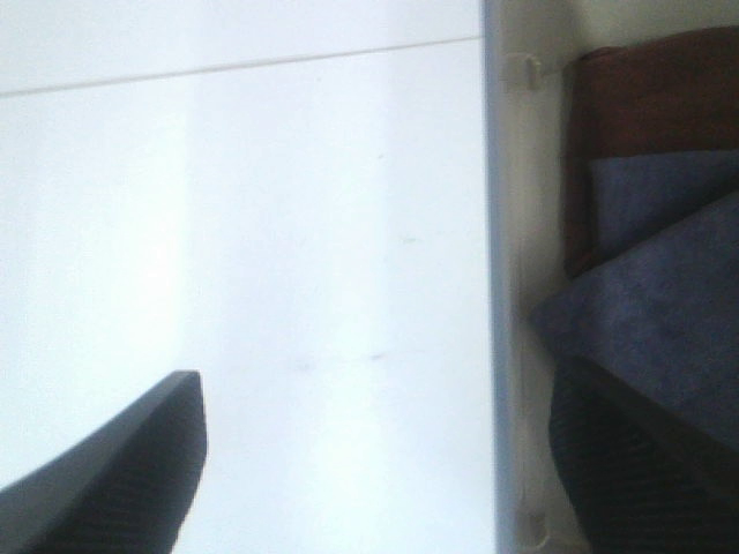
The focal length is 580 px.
Find a dark red towel and give the pixel.
Answer:
(652, 104)
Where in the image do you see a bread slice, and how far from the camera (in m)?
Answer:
The camera can't see the bread slice from here.
Pick the farther one: point (234, 156) or point (729, 271).
Answer:
point (234, 156)
